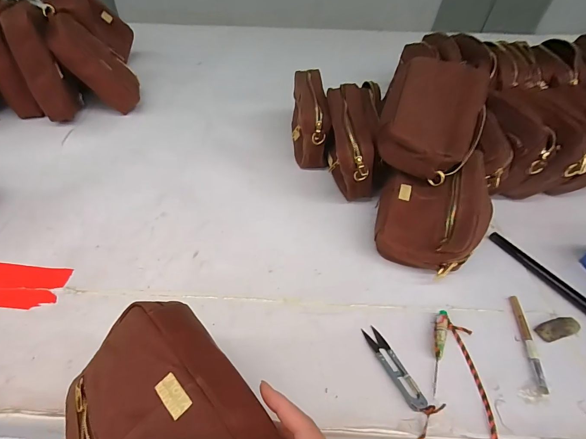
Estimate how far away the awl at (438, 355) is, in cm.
38.3
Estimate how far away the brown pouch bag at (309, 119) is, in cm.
63.5
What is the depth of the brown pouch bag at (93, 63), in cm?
70.4
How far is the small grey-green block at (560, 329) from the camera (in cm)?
40.4
